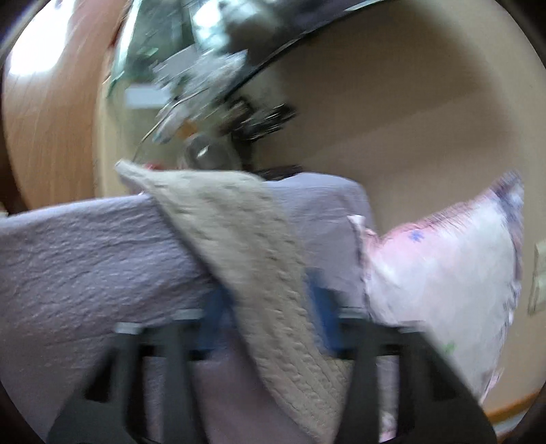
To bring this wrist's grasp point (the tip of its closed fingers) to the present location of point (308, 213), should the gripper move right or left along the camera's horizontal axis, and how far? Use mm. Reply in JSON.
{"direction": "right", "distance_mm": 31}

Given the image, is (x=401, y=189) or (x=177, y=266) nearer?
(x=177, y=266)

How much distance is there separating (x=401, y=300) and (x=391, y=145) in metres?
0.290

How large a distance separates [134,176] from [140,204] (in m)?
0.019

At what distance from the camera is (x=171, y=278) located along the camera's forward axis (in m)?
0.087

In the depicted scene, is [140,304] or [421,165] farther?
[421,165]

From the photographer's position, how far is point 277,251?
12.9 cm

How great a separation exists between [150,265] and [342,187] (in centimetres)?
23.5

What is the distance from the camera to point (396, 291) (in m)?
0.241

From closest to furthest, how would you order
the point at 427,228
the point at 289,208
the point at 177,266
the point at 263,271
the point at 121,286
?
1. the point at 121,286
2. the point at 177,266
3. the point at 263,271
4. the point at 289,208
5. the point at 427,228

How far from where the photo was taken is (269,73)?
451 millimetres

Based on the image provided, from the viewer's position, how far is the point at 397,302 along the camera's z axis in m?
0.238

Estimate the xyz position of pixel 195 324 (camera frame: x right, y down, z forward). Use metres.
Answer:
(-0.031, 0.040, 0.074)

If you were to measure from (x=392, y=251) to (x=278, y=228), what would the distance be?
8.32 inches

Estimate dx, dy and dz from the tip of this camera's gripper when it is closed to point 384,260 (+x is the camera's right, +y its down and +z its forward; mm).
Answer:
(157, 15, 132)

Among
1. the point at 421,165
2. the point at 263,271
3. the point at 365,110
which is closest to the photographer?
the point at 263,271

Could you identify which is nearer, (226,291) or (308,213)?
(226,291)

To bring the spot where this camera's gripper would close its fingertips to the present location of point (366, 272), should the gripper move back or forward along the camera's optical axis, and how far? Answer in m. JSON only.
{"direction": "forward", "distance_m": 0.134}

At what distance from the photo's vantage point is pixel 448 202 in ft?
0.971

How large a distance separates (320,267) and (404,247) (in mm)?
163

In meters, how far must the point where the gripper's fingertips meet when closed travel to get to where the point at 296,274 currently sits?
0.017

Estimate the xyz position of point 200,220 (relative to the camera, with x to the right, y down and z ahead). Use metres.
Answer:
(-0.035, -0.002, 0.100)

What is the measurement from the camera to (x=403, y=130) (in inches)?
12.77

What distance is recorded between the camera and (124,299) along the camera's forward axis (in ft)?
0.222

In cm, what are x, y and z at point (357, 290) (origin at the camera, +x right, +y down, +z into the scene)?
(10.3, 8.0, 23.3)

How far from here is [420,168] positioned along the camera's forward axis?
0.322 metres

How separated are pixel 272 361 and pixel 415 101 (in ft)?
1.529
